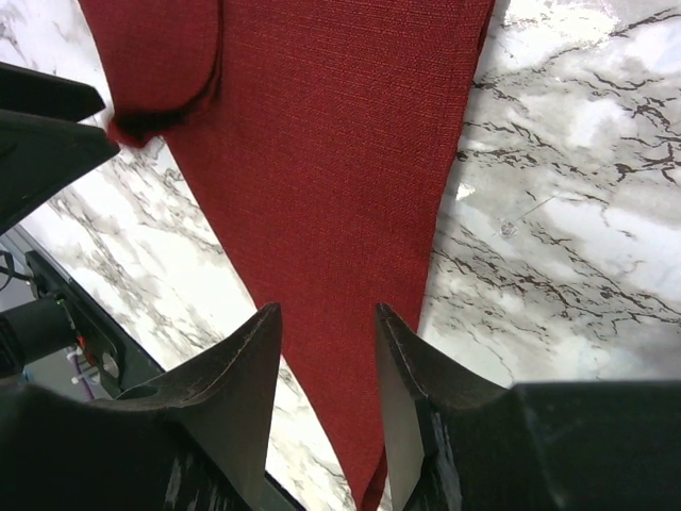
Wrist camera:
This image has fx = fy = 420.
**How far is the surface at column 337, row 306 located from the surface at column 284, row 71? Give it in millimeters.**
121 millimeters.

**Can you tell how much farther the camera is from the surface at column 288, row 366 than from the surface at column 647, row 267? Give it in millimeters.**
125 millimeters.

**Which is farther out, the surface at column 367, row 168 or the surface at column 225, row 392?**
The surface at column 367, row 168.

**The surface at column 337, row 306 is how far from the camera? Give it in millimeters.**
227 millimeters.

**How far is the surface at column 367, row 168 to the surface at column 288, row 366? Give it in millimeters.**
140 millimeters.

